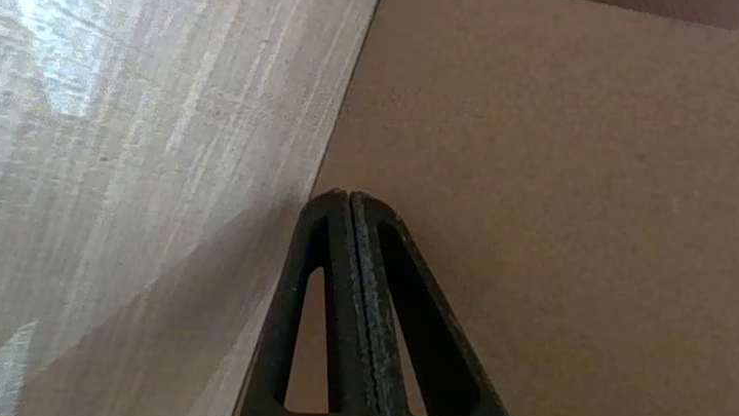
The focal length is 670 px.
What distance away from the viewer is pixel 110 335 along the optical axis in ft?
0.389

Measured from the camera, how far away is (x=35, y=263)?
0.326 feet

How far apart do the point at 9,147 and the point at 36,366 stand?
41mm

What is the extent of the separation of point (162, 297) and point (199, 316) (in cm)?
1.4

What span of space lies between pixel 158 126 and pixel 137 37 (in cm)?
1.6

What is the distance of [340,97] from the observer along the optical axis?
147 mm

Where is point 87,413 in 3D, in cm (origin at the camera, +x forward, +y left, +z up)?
(12.2, 5.5, -4.0)

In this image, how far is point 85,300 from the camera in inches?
4.36

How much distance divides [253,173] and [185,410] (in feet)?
0.189

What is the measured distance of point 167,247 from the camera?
122 millimetres

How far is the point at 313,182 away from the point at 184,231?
0.037 metres

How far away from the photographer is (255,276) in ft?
0.480

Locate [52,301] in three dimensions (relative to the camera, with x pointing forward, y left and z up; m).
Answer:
(0.105, 0.053, -0.016)

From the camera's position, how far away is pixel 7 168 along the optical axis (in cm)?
9.0

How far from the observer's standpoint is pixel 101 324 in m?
0.116

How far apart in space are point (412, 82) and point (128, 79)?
58 mm

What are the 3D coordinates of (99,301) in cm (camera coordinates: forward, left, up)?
(11.3, 4.8, -1.7)

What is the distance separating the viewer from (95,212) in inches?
4.14
